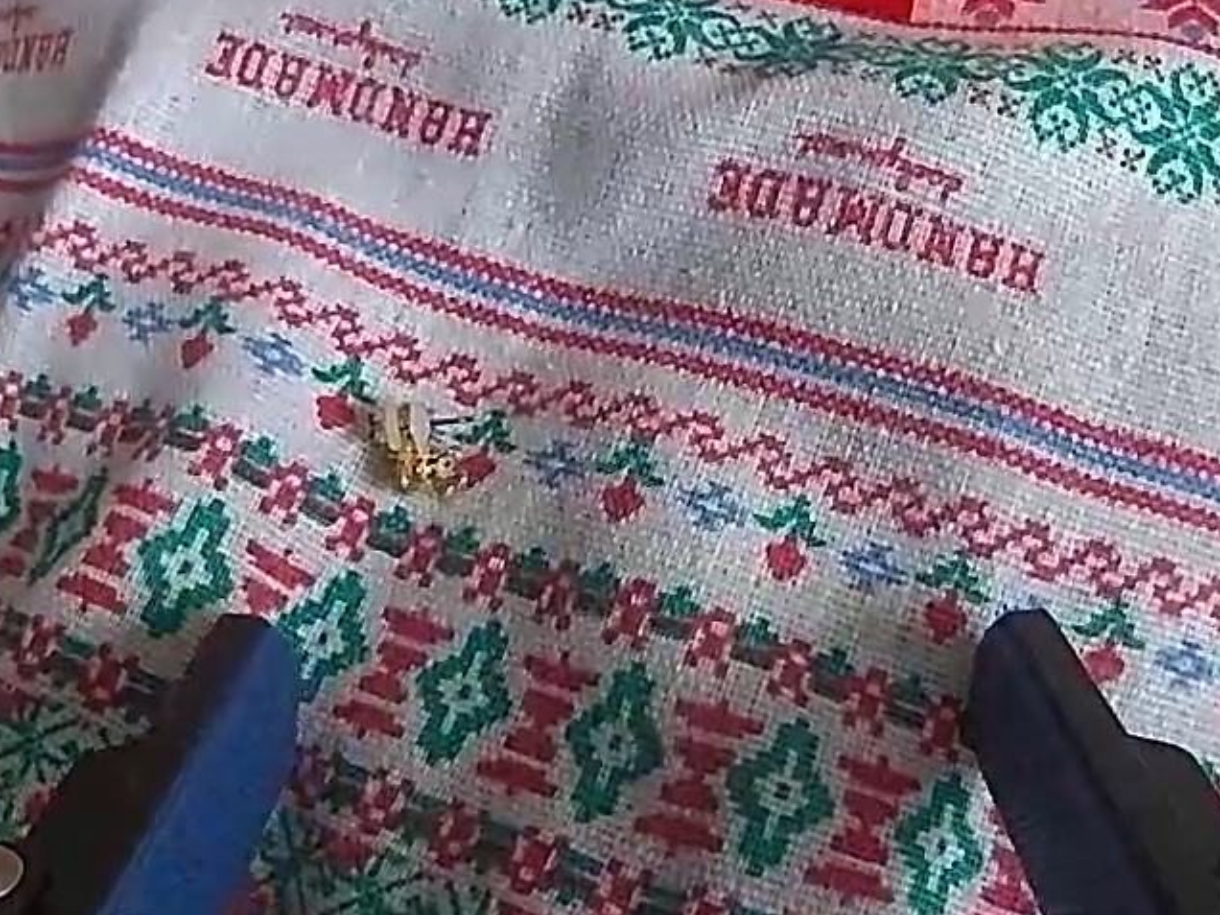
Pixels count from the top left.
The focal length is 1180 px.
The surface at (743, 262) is 0mm above the table.
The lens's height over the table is 126mm.
